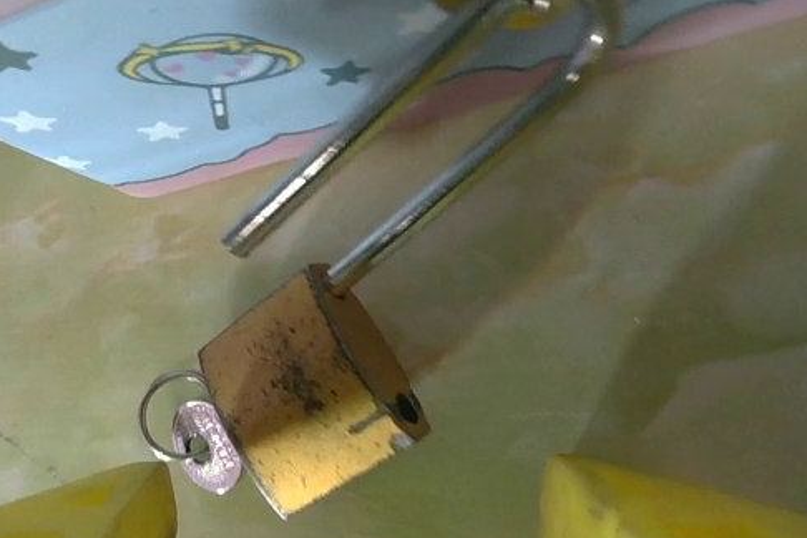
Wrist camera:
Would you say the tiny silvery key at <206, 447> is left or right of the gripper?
The answer is left.
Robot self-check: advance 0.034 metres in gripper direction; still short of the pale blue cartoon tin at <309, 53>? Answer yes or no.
No.
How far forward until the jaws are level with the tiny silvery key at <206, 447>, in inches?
0.6 inches ahead.
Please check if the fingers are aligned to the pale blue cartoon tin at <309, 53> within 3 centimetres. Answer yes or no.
No.
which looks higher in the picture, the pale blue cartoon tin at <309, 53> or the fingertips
The pale blue cartoon tin at <309, 53> is higher in the picture.
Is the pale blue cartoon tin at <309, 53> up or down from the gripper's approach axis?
In gripper coordinates, the vertical direction toward the pale blue cartoon tin at <309, 53> is up.
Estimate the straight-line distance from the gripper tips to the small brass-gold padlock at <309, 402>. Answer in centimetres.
Around 1.5 centimetres to the small brass-gold padlock at <309, 402>.
